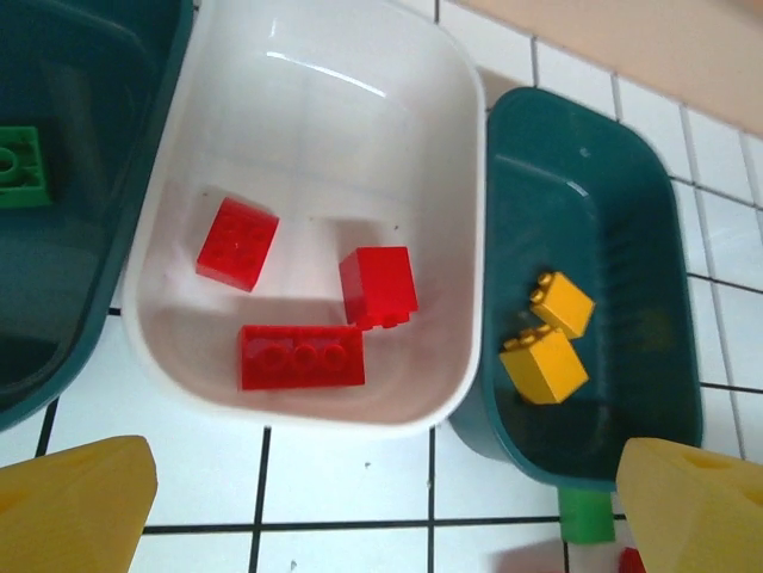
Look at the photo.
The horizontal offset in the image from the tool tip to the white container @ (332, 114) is 3.4 cm to the left.
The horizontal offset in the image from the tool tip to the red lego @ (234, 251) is 7.8 cm to the left.
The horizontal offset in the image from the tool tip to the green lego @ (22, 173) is 16.8 cm to the left.
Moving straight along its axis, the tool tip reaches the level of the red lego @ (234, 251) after 16.0 cm.
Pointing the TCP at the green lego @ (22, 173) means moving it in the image up.
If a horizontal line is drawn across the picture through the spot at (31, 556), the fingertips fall above it.
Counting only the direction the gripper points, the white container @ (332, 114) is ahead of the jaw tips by 26.3 cm.
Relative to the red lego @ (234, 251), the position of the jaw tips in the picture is lower.
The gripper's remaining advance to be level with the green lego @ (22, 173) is 14.7 cm.
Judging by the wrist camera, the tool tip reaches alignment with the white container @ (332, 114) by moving up.
